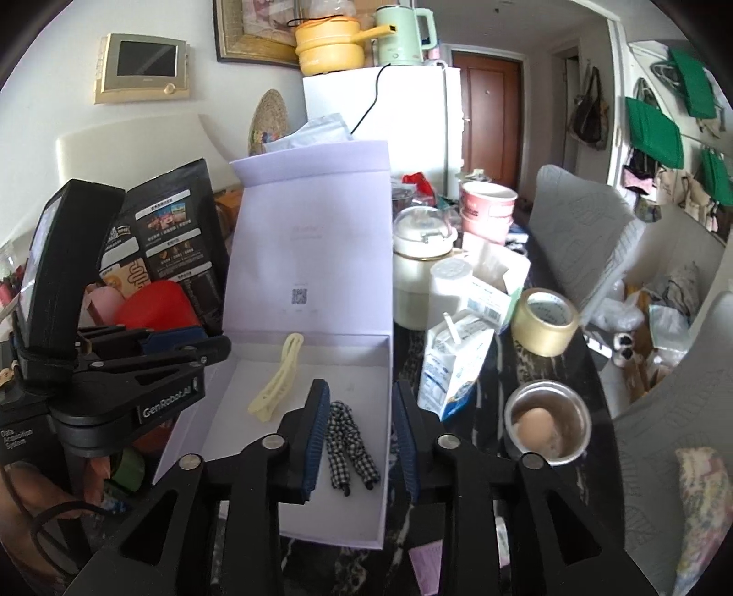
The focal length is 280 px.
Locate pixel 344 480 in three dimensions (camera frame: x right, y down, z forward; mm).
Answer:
(-15, 155, 229)

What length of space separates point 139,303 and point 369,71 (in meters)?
0.866

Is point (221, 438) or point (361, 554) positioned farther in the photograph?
point (221, 438)

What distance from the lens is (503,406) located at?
0.958ft

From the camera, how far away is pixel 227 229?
0.484 meters

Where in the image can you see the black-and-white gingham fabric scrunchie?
(348, 439)

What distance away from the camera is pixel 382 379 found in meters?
0.338

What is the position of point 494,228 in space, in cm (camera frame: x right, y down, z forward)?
(19.8, -12.6, 37.1)

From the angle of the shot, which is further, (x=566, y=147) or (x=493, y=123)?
(x=493, y=123)

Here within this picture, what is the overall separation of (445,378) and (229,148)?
27.96 inches

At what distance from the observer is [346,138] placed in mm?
446

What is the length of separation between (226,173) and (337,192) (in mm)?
358

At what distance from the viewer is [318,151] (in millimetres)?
325

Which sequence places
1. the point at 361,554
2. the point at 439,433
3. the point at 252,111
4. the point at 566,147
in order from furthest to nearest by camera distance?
the point at 566,147 > the point at 252,111 > the point at 361,554 > the point at 439,433

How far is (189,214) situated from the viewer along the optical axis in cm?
29.8

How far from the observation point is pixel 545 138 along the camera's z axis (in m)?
2.081

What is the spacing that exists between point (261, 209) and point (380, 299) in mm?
215

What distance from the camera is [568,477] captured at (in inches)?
8.05
